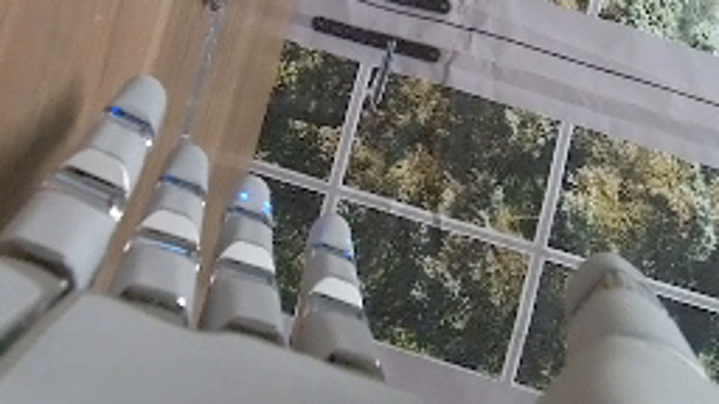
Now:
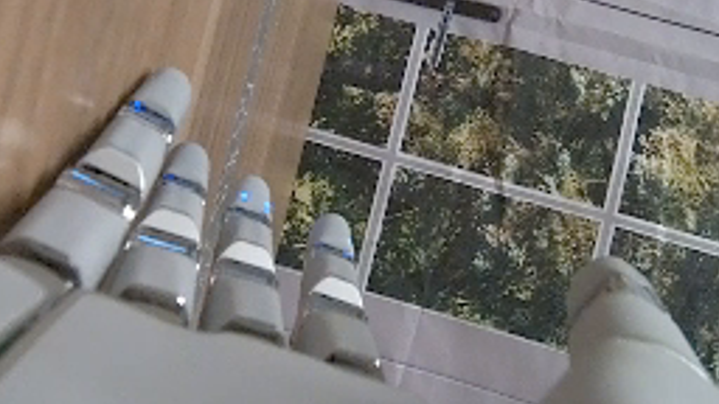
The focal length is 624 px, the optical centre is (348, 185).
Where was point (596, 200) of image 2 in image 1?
[527, 234]
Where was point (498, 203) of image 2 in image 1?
[436, 236]
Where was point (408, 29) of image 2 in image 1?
[352, 66]
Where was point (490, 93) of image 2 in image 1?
[428, 130]
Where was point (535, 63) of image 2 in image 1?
[470, 102]
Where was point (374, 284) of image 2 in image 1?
hidden
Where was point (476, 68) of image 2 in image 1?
[415, 106]
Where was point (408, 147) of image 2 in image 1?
[350, 180]
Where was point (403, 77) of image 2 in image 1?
[346, 112]
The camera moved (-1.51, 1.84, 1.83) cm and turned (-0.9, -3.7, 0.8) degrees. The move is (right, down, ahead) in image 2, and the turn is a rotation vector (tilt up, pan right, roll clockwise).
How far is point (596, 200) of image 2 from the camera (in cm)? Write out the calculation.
Match in image 1: (527, 234)
Lens distortion: small
Corrected for the turn = (527, 234) rotated by (0.9, 3.7, -0.8) degrees = (572, 222)
Shift in x = 572 - 596 = -24 px
Pixels from centre = 572 - 348 = 224 px
Depth = (focal length * move right - pixels from centre * move ahead) / shift = (624 * (-1.51) - 224 * 1.83) / (-24) = (-942.24 - 409.92) / (-24) = -1352.16 / (-24) = 56.3 cm
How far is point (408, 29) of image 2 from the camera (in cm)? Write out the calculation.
Match in image 1: (352, 66)
Lens distortion: small, but non-square pixels can throw off triangulation
Depth by eye ~ 57.2 cm
